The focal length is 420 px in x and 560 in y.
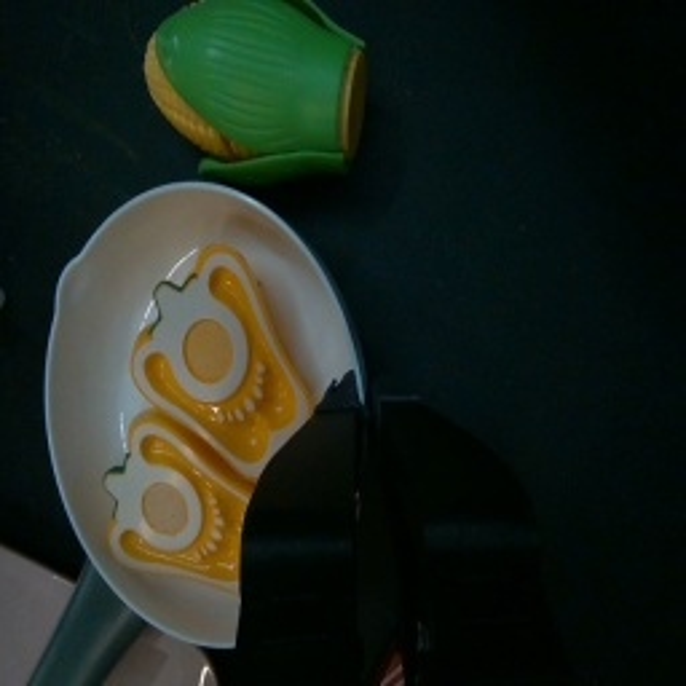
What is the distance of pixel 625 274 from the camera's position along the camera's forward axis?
6.25 inches

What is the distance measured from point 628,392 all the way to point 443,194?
0.091 meters

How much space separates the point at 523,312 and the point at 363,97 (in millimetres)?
86

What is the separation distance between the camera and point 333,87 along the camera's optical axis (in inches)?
5.29

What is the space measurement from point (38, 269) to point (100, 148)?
0.048 metres

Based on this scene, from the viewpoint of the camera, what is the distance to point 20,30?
17.9cm

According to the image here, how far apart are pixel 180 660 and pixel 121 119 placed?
0.557 ft

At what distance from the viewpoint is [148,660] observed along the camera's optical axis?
0.170 m

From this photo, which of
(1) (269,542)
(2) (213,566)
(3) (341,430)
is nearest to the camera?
(1) (269,542)

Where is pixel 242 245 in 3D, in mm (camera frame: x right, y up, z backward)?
(-34, 25, -144)

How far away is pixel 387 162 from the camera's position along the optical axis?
16.6cm

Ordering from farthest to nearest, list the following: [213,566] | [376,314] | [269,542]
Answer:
[376,314] → [213,566] → [269,542]

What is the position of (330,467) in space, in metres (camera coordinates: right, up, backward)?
(-0.002, -0.019, -0.086)

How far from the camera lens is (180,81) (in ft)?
0.450

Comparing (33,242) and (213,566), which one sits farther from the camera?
(33,242)

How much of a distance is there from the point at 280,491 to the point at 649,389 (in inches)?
6.02

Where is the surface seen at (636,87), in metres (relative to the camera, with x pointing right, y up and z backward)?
(0.110, 0.072, -0.156)

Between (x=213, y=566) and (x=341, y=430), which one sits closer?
(x=341, y=430)

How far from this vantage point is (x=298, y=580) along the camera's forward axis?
2.76 inches

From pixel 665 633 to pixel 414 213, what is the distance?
0.157 m

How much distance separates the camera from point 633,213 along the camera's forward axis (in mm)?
158

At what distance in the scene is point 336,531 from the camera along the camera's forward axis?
0.233ft

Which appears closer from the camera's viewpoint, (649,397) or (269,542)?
(269,542)
